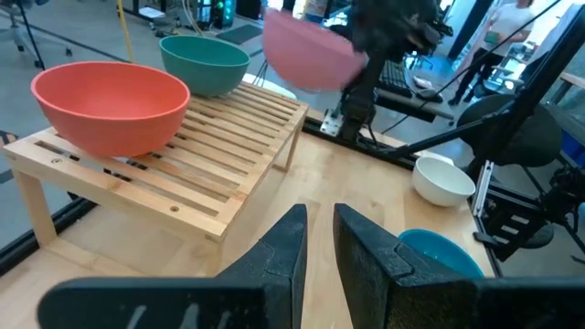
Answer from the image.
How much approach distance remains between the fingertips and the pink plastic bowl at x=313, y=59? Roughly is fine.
~31 centimetres.
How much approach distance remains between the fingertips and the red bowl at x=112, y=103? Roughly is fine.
~28 centimetres.
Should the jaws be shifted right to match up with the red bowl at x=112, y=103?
No.
